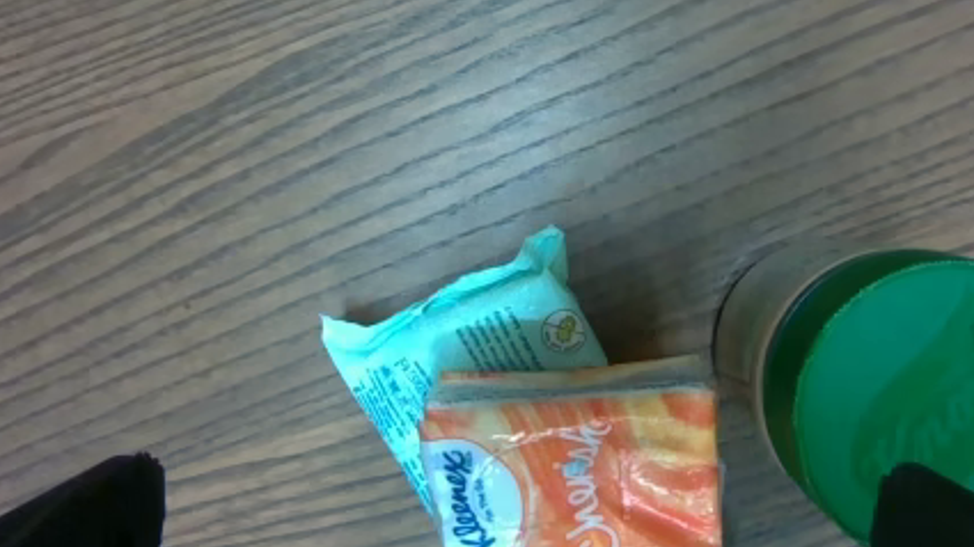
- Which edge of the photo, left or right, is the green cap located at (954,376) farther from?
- left
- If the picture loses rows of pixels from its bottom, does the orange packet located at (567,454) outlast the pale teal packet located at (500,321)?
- no
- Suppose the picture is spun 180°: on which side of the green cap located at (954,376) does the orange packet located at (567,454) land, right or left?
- right
